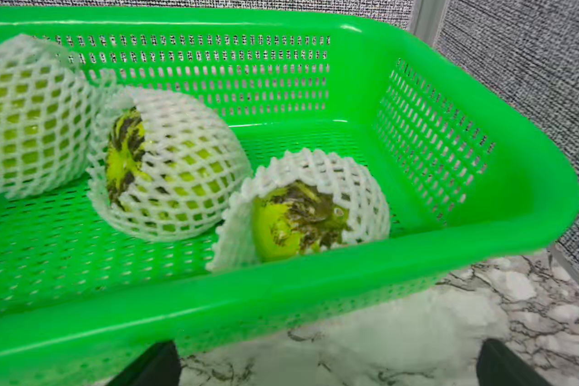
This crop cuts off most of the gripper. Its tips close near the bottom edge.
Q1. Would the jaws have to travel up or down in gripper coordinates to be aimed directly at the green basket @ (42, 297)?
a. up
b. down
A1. b.

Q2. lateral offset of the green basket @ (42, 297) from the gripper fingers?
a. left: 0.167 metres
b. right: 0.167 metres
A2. a.

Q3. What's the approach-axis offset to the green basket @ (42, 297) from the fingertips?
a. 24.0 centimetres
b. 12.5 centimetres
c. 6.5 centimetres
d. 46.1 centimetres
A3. c.

